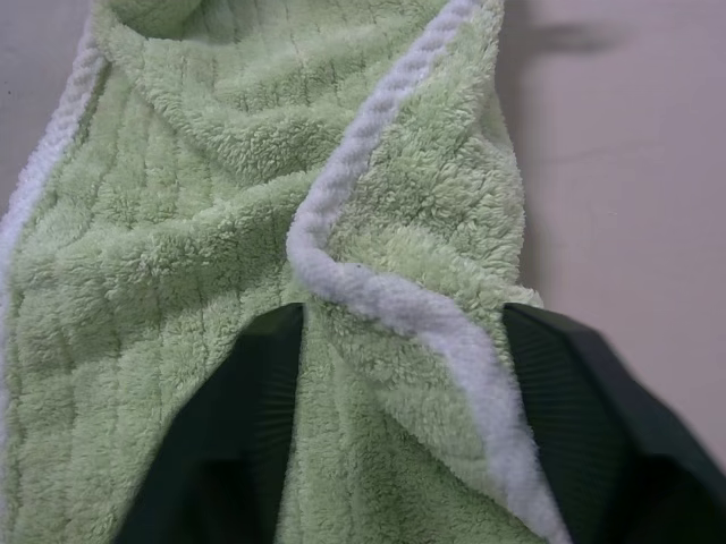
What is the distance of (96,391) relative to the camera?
4.67 inches

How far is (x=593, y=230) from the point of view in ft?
0.50

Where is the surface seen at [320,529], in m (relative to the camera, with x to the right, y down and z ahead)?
(-0.009, 0.063, 0.107)

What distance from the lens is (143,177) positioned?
0.484ft

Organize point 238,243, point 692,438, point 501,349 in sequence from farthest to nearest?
1. point 238,243
2. point 501,349
3. point 692,438

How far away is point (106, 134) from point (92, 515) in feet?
0.40

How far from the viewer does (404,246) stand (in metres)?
0.11

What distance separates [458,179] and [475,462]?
2.61 inches

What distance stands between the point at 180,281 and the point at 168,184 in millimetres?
40

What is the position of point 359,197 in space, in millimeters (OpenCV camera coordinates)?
(1, -19, 112)

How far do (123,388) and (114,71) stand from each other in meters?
0.12

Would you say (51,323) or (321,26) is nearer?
(51,323)

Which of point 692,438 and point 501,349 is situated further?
point 501,349

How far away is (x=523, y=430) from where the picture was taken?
8.4cm

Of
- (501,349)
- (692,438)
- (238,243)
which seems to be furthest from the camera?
(238,243)

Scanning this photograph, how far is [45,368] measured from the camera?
0.12 meters

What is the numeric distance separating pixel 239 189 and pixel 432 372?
8.4cm

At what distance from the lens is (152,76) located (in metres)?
0.16

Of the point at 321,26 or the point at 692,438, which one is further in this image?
the point at 321,26

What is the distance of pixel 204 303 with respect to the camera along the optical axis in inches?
5.00

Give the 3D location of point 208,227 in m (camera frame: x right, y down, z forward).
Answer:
(-0.042, -0.013, 0.126)

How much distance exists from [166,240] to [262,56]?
3.58 inches

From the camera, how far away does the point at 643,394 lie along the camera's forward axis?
66 millimetres
